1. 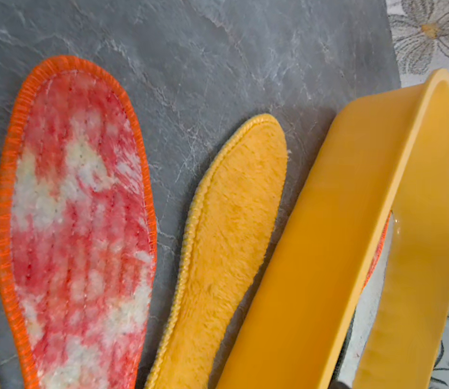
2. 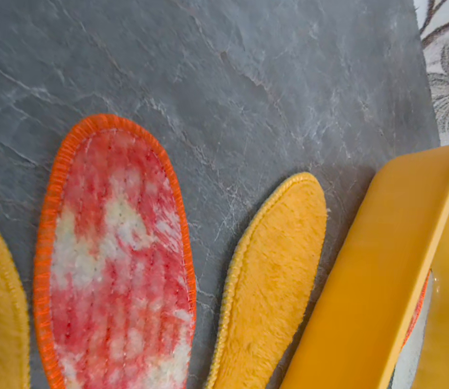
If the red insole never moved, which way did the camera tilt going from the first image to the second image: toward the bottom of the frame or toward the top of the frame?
toward the top of the frame
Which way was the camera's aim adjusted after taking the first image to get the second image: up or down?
up
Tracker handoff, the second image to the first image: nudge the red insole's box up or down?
up
